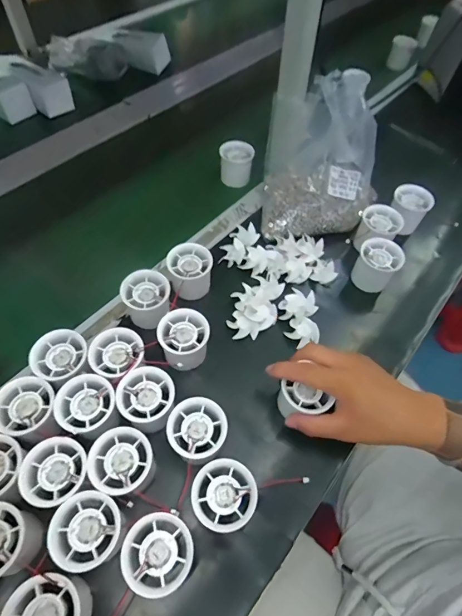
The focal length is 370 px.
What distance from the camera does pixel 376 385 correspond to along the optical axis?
0.361 m

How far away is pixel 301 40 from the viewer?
0.444 metres

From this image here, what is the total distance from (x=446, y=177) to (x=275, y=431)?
0.692 meters

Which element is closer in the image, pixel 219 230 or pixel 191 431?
pixel 191 431

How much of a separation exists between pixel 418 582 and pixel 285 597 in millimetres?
152

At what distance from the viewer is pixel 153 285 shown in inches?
17.62

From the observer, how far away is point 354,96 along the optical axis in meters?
0.466

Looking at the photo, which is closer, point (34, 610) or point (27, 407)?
point (34, 610)

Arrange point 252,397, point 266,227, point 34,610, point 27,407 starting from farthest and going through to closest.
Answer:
point 266,227, point 252,397, point 27,407, point 34,610

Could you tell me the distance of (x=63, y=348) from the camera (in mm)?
397

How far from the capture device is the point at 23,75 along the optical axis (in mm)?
719

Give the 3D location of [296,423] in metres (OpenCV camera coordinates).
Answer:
(0.067, 0.118, 0.376)

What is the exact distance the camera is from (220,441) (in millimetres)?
349

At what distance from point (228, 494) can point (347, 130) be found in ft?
1.520

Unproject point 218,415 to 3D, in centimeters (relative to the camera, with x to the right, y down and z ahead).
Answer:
(-1.2, 10.6, 36.3)

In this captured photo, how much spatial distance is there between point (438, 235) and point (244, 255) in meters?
0.322

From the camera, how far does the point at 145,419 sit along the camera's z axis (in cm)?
36.0

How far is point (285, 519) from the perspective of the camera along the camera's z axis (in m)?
0.365

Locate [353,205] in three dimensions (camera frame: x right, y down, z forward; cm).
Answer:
(18.1, -15.2, 54.7)

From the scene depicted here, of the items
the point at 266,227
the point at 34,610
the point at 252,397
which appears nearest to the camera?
the point at 34,610

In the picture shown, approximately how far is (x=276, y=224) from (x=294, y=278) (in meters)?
0.094

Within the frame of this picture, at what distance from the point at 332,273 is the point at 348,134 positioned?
7.37 inches

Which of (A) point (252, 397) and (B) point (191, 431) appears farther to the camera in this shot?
(A) point (252, 397)
